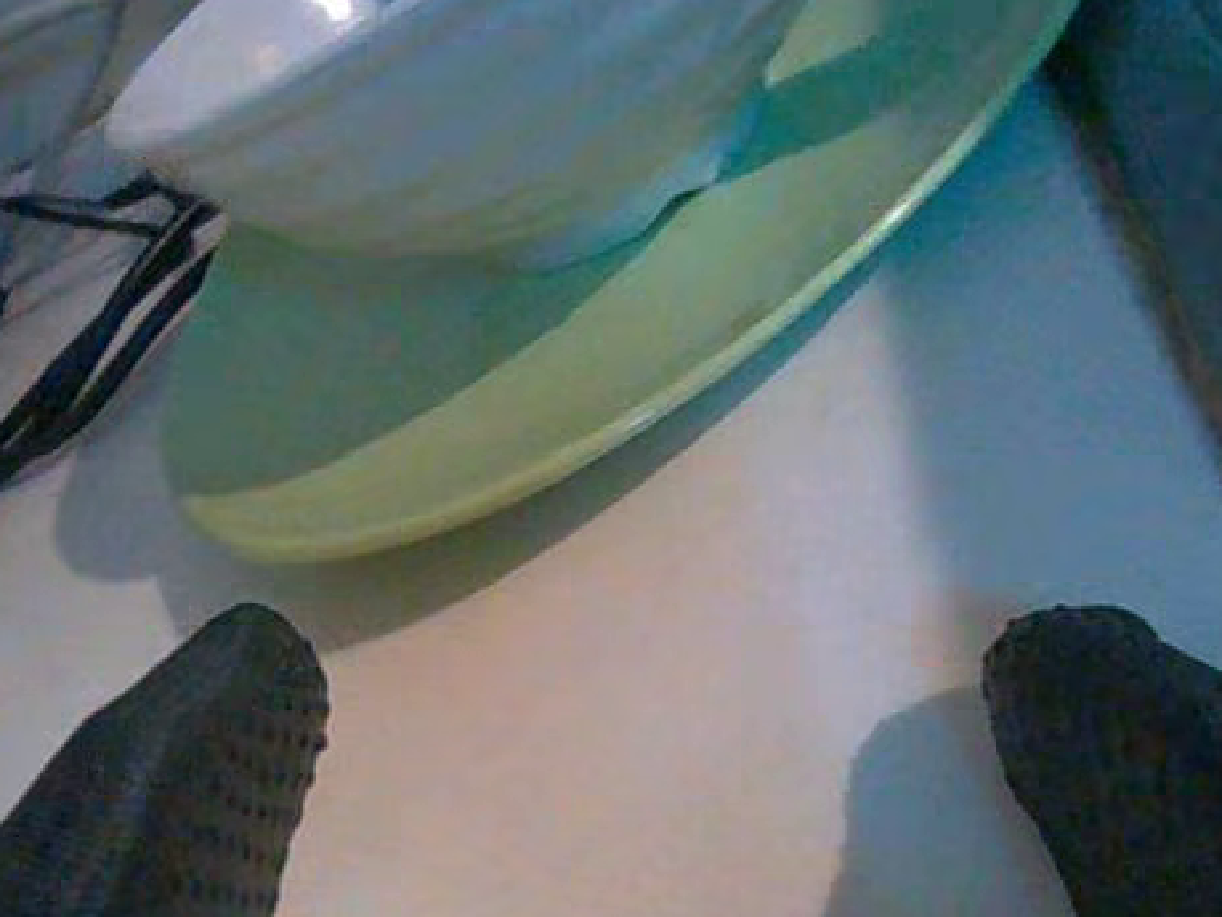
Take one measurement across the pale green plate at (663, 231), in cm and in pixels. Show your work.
Physical span ≈ 17.7 cm
Edge pixels: (169, 462), (1045, 53)
Apparent span = √((1045 - 169)² + (462 - 53)²) = 967 px
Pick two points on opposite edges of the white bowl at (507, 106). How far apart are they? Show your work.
Physical span ≈ 12.0 cm
Edge pixels: (118, 106), (753, 106)
Apparent span = 753 - 118 = 635 px
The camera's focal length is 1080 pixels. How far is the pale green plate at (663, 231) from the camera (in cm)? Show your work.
Distance = focal length · physical span / apparent span = 1080 · 17.7 / 967 = 19.8 cm
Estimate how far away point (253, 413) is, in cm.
22.3
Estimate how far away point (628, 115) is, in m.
0.161
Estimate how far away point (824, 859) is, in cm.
10.7
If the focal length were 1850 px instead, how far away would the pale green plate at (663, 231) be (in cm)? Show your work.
Distance = focal length · physical span / apparent span = 1850 · 17.7 / 967 = 33.9 cm
